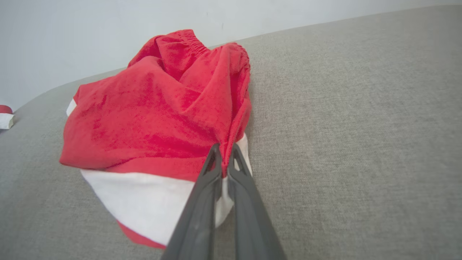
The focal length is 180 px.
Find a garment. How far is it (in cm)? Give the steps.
Pixel: (151, 115)
Edges: (96, 193), (236, 44)
Apparent size = √((236 - 96)² + (193 - 44)²) = 204 px
True size ≈ 17.1 cm
Distance = focal length · true size / apparent size = 180 · 17.1 / 204 = 15.1 cm
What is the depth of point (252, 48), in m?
0.27
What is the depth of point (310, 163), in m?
0.12
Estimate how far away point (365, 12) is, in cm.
43.0
